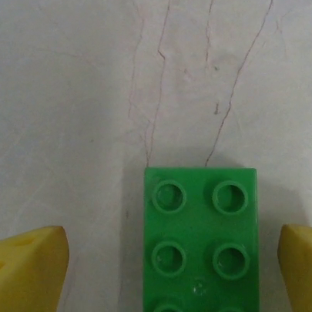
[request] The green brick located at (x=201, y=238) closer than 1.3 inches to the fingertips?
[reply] Yes
